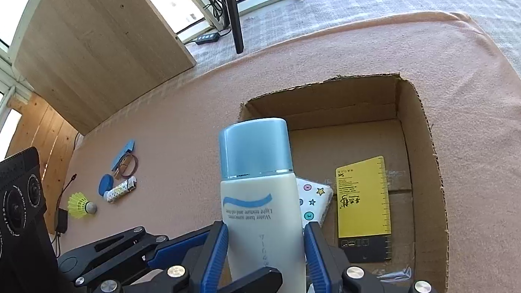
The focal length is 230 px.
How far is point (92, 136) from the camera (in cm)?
59.3
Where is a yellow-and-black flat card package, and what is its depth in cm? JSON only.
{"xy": [364, 207], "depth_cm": 19.8}
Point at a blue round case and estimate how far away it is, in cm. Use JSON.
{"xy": [104, 183], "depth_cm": 41.1}
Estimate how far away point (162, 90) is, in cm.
46.2
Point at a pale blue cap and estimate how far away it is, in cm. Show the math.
Position in the image: (255, 149)
Endpoints: (220, 152), (289, 144)
Span in the image = √((289 - 220)² + (152 - 144)²) = 69 px
Actual span ≈ 3.8 cm
Distance from the camera = focal length · actual span / span in the image = 230 · 3.8 / 69 = 12.7 cm
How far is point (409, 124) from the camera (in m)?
0.18
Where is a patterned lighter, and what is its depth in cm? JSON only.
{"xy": [122, 189], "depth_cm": 36.9}
